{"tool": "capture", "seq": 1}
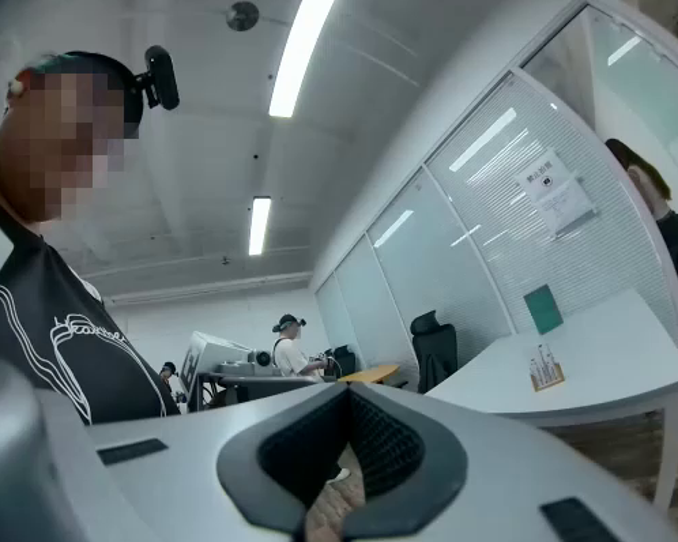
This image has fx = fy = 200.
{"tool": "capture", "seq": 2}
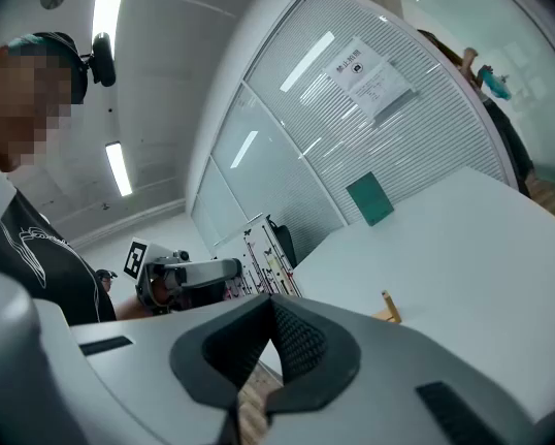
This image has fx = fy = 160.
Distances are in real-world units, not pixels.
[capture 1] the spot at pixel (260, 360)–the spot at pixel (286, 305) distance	13.7 ft
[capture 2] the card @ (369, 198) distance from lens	2.5 ft
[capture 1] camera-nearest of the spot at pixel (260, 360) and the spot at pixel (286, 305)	the spot at pixel (260, 360)
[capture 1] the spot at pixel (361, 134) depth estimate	8.3 ft
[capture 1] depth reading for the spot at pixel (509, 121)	3.3 ft
